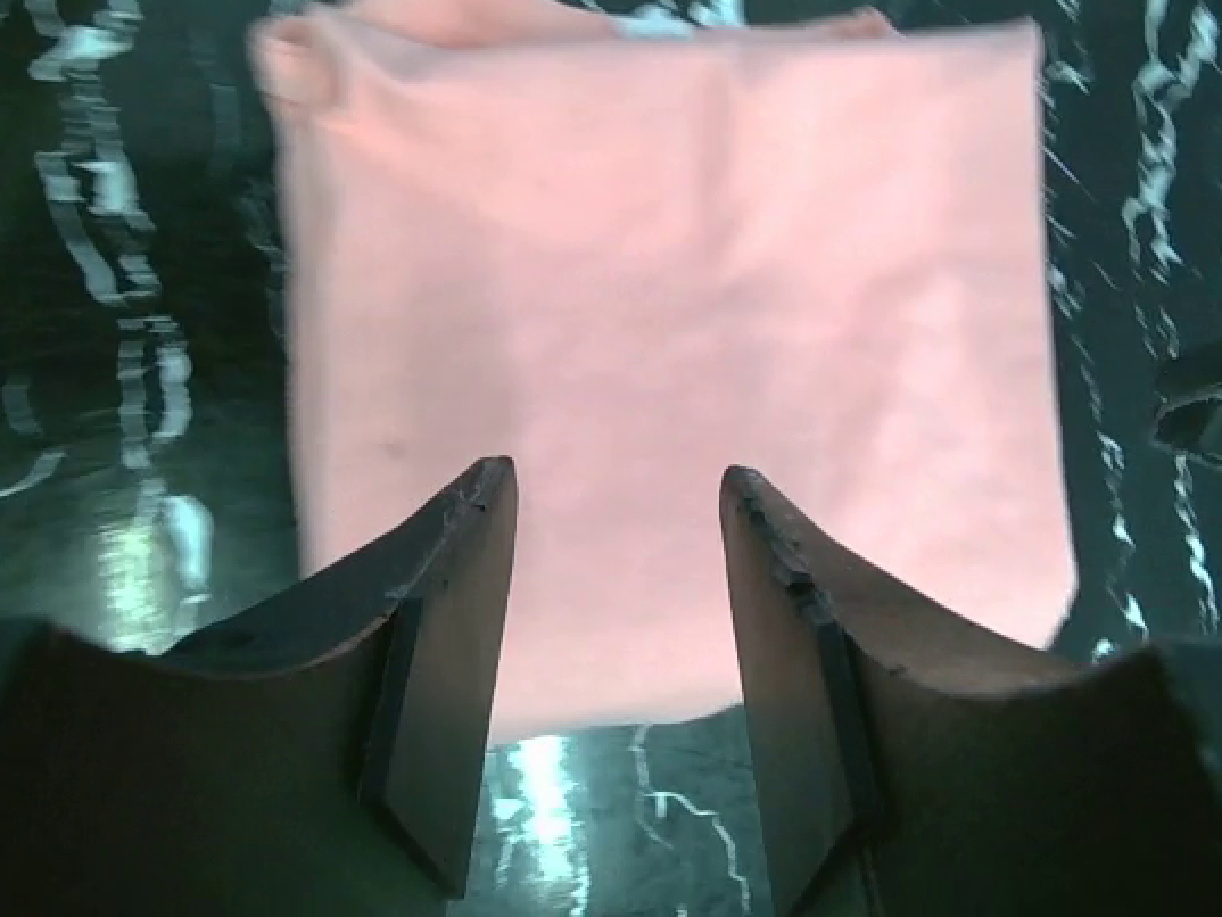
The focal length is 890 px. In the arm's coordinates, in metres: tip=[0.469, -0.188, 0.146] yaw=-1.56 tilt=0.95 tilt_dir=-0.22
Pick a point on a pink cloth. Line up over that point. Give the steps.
Pink cloth: pixel (608, 258)
Spot straight below the gripper: (486, 460)
Offset right in the picture ≈ 0.029 m
Offset up in the picture ≈ 0.060 m
Picture right, in the arm's axes = (cos(yaw), sin(yaw)) = (cos(-1.56), sin(-1.56)) = (0.011, -1.000)
Picture up, in the arm's axes = (-sin(yaw), cos(yaw)) = (1.000, 0.011)
Move = offset right * picture right + offset up * picture up = 0.029 * (0.011, -1.000) + 0.060 * (1.000, 0.011) = (0.060, -0.028) m
New position = tip + move = (0.469, -0.188) + (0.060, -0.028) = (0.529, -0.216) m
Distance to move = sqrt(0.060^2 + (-0.028)^2) = 0.066 m
Lined up before moving (within 0.02 m)? 0.066 >= 0.02, so no
